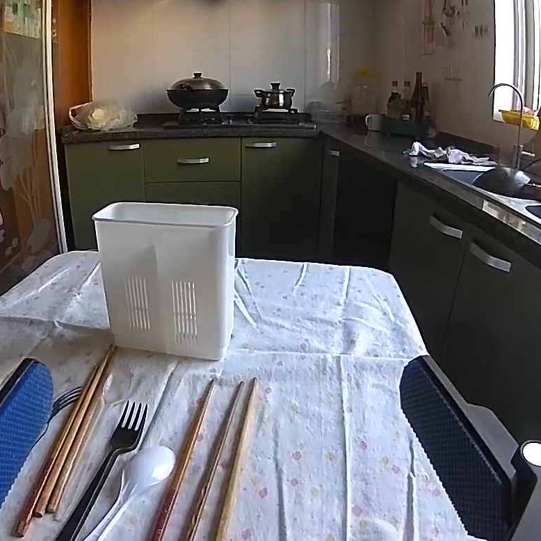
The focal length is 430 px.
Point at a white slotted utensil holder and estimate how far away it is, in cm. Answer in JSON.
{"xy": [167, 275], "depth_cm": 42.9}
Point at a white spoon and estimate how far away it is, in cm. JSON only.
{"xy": [117, 512], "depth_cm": 27.1}
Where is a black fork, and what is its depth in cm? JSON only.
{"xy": [103, 472], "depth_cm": 30.6}
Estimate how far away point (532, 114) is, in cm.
115.9
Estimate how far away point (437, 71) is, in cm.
175.5
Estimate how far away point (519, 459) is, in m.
0.061
